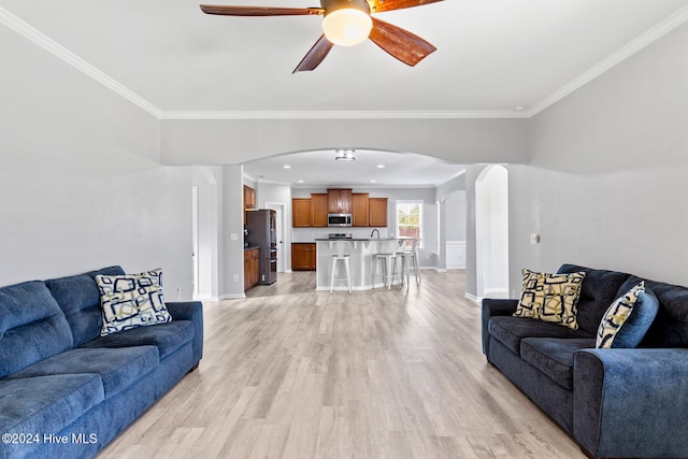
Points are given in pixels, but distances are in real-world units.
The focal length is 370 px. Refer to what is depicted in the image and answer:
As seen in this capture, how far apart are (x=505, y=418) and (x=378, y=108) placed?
11.1 ft

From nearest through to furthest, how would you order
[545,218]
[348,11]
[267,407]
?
[348,11] → [267,407] → [545,218]

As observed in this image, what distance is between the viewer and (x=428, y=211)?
11.1 meters

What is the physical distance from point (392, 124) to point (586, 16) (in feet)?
7.69

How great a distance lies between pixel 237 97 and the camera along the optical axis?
405 cm

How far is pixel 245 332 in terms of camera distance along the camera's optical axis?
14.5 feet

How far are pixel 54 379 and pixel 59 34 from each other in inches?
95.7

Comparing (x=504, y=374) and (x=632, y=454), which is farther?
(x=504, y=374)

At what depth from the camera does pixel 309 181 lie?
1032cm

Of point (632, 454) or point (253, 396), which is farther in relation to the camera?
point (253, 396)

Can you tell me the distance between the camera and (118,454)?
2.05 meters

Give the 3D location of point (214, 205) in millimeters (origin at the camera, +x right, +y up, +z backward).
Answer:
(-2236, 408, -6441)

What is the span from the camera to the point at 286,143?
4.63m

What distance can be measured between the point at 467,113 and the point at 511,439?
11.9ft

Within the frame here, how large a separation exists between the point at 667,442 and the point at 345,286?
19.2 feet

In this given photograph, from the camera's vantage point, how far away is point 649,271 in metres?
2.77

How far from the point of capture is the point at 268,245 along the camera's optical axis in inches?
318

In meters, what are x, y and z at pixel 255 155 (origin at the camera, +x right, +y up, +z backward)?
(-1.10, 0.92, -4.64)

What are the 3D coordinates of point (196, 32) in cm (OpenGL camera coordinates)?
(-107, 143, -271)

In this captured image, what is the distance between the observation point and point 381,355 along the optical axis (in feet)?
11.8

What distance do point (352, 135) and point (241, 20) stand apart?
223cm

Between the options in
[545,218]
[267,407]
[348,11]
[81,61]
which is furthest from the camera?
[545,218]

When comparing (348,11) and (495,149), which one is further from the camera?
(495,149)
